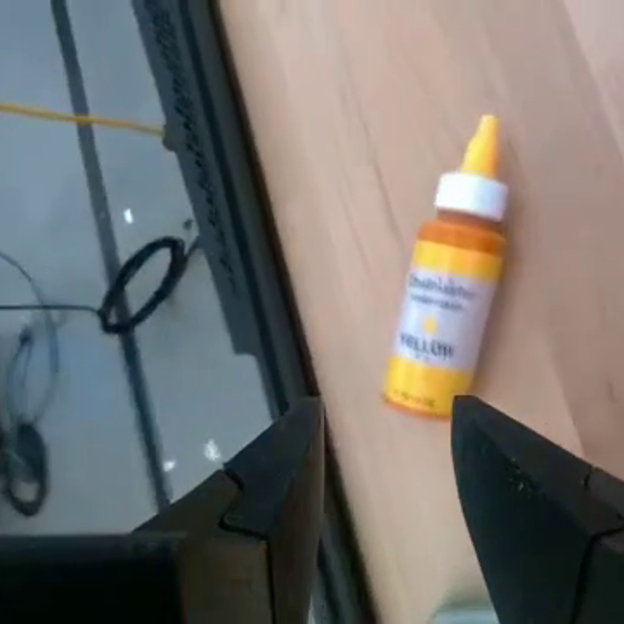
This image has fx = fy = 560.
[INFO] the yellow squeeze bottle at <444, 297> left or right of hand: Right
[INFO] fingertip plane to the yellow squeeze bottle at <444, 297>: 98 mm
